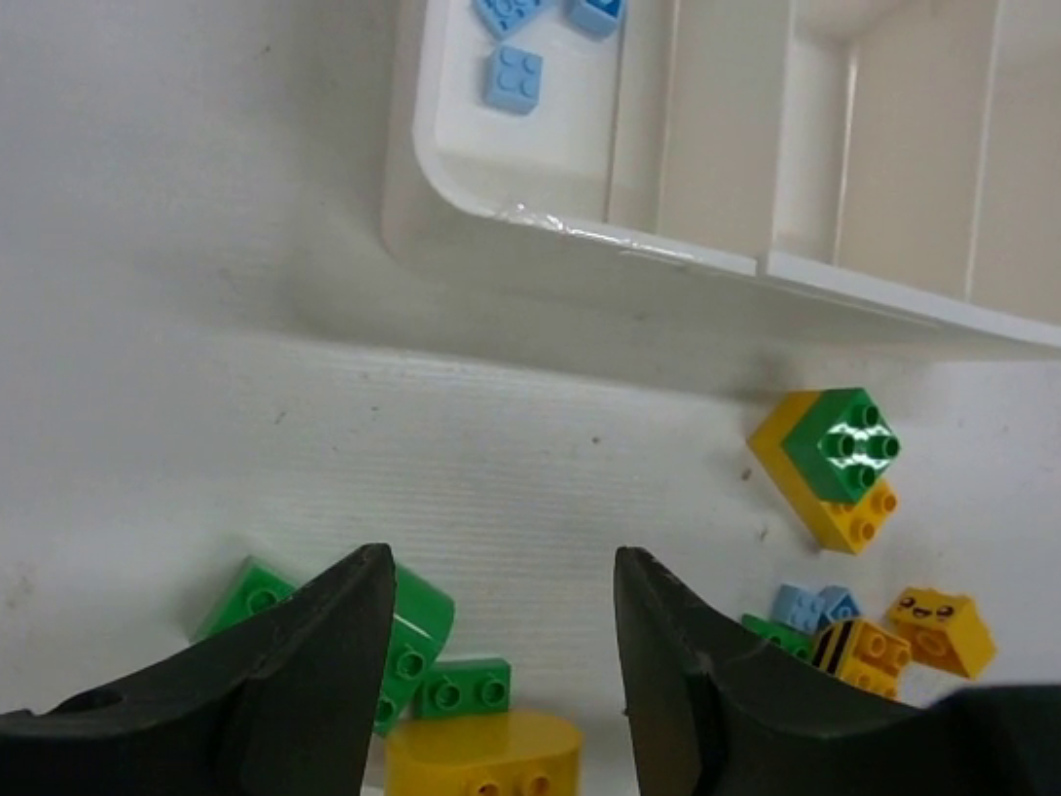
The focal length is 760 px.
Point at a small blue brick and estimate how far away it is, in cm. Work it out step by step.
Pixel: (514, 72)
Edges: (487, 76), (540, 83)
Size in pixels = sqrt((540 - 487)**2 + (83 - 76)**2) = 53 px
Real size ~ 1.7 cm
Depth = focal length * real size / size in pixels = 760 * 1.7 / 53 = 24.4 cm
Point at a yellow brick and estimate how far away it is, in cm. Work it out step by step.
Pixel: (481, 793)
Edges: (386, 791), (577, 791)
Size in pixels = 577 - 386 = 191 px
Real size ~ 5.7 cm
Depth = focal length * real size / size in pixels = 760 * 5.7 / 191 = 22.7 cm
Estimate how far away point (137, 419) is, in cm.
21.7
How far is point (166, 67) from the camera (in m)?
0.21
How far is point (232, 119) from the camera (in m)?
0.22
